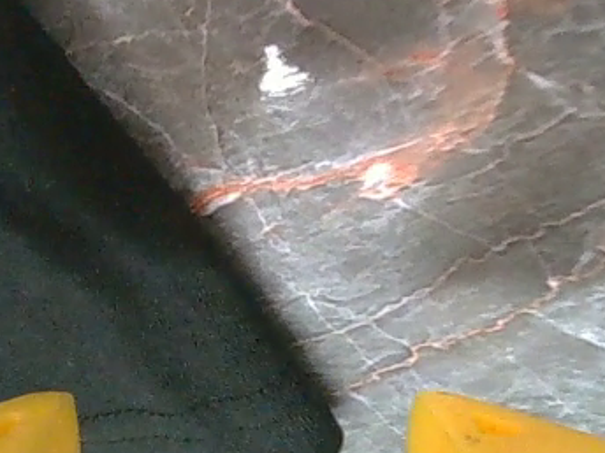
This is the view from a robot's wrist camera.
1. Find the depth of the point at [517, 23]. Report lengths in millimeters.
82 mm
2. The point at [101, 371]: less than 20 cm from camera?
Yes
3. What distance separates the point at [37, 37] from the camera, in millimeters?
87 mm
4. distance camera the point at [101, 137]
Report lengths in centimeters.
10 cm
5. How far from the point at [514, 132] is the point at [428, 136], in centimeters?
1 cm
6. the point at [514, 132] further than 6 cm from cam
Yes
